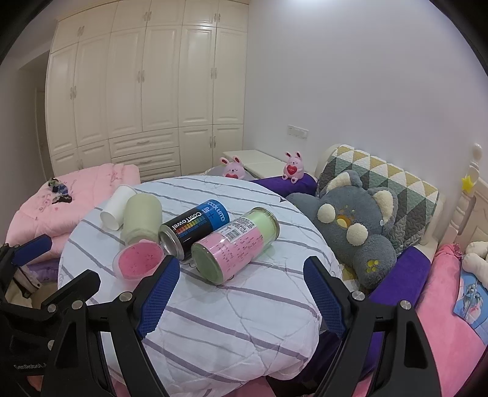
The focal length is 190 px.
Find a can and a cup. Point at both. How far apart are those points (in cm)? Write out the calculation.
Can: at (221, 254), depth ~ 22.6 cm
Cup: at (112, 214), depth ~ 31.0 cm
Gap across the image ~ 23.4 cm
Depth gap = 31.0 - 22.6 = 8.4 cm
Distance = sqrt(gap across the image**2 + depth gap**2) = sqrt(23.4**2 + 8.4**2) = 24.9 cm
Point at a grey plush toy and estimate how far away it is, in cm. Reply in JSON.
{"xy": [354, 218], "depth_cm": 67.8}
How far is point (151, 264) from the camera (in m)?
0.23
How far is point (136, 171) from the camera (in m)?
1.38
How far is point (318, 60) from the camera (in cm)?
95.8
